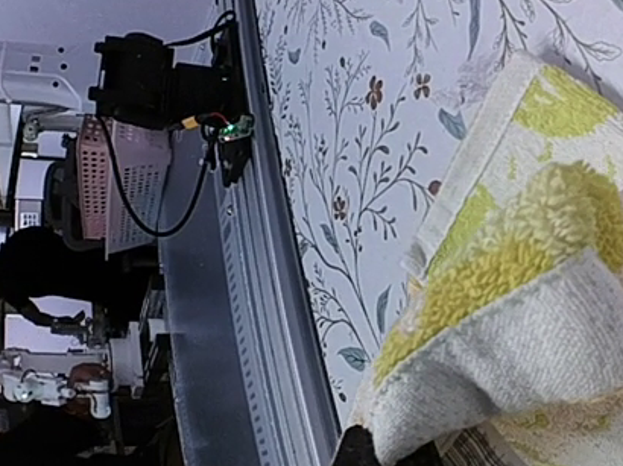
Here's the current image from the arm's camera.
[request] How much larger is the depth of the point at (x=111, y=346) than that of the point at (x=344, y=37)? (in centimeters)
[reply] 77.1 centimeters
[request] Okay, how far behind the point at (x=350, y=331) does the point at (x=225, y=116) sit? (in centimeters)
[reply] 19.4 centimeters
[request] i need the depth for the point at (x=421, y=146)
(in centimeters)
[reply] 25.3 centimeters
